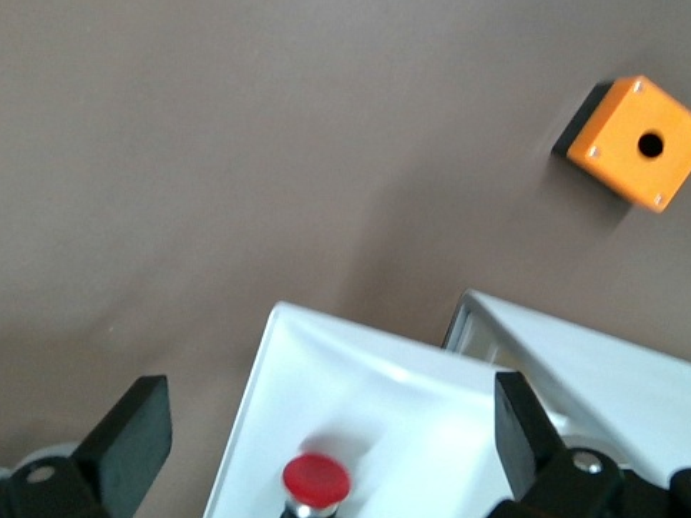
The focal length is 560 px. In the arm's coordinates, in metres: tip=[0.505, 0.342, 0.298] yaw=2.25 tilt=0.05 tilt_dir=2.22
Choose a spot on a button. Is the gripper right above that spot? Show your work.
Button: pixel (315, 481)
Where the gripper would land: (334, 212)
Offset right in the picture ≈ -0.013 m
Offset up in the picture ≈ -0.119 m
Picture right, in the arm's axes = (cos(yaw), sin(yaw)) = (cos(2.25), sin(2.25)) = (-0.628, 0.778)
Picture up, in the arm's axes = (-sin(yaw), cos(yaw)) = (-0.778, -0.628)
Move = offset right × picture right + offset up × picture up = -0.013 × (-0.628, 0.778) + (-0.119) × (-0.778, -0.628) = (0.101, 0.065) m
Target = tip + move = (0.505, 0.342) + (0.101, 0.065) = (0.606, 0.407) m
Length of the move = √(0.101² + 0.065²) = 0.120 m
Lined up (within 0.02 m)? 0.120 ≥ 0.02, so no
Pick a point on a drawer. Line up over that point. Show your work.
Drawer: pixel (335, 394)
Where the gripper would land: (334, 212)
Offset right in the picture ≈ -0.001 m
Offset up in the picture ≈ -0.079 m
Picture right, in the arm's axes = (cos(yaw), sin(yaw)) = (cos(2.25), sin(2.25)) = (-0.628, 0.778)
Picture up, in the arm's axes = (-sin(yaw), cos(yaw)) = (-0.778, -0.628)
Move = offset right × picture right + offset up × picture up = -0.001 × (-0.628, 0.778) + (-0.079) × (-0.778, -0.628) = (0.062, 0.049) m
Target = tip + move = (0.505, 0.342) + (0.062, 0.049) = (0.567, 0.391) m
Length of the move = √(0.062² + 0.049²) = 0.079 m
Lined up before moving (within 0.02 m)? 0.079 ≥ 0.02, so no
